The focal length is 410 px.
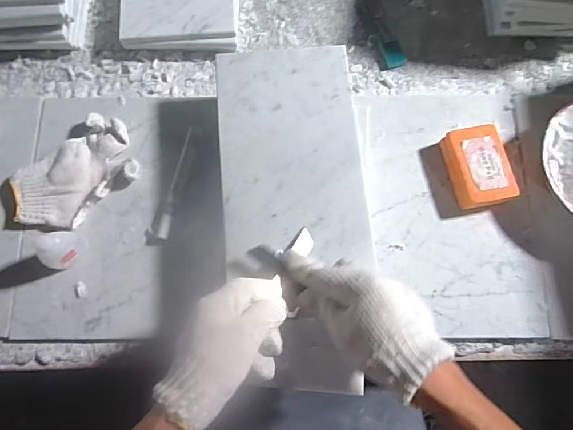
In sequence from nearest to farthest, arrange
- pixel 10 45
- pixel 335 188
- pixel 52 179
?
pixel 335 188, pixel 52 179, pixel 10 45

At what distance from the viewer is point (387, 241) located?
0.494m

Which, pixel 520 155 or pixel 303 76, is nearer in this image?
pixel 303 76

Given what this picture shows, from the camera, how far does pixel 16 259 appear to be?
18.45 inches

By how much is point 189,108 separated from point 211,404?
34.9 cm

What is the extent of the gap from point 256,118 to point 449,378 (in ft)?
1.006

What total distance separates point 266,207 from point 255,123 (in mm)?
95

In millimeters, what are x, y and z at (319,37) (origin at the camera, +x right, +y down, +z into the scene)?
(46, -249, 574)

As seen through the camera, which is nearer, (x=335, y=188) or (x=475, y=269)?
(x=335, y=188)

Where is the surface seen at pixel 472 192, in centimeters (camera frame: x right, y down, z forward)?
(21.3, -2.5, 48.0)

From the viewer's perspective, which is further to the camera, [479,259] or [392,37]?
[392,37]

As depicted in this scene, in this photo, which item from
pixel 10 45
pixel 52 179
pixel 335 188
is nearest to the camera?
pixel 335 188

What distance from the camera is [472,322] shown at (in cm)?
47.0

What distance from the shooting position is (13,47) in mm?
529

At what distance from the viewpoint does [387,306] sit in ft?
1.068

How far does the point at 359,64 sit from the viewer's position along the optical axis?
563 mm

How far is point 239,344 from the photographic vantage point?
1.053ft

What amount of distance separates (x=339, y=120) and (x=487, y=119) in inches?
8.62

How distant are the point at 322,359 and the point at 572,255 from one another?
1.086 ft

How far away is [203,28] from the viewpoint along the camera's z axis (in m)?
0.526

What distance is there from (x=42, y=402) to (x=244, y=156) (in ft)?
4.332

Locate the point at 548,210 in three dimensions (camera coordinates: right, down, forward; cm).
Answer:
(31.5, -0.5, 50.7)

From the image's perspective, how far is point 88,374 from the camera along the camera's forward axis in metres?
1.367
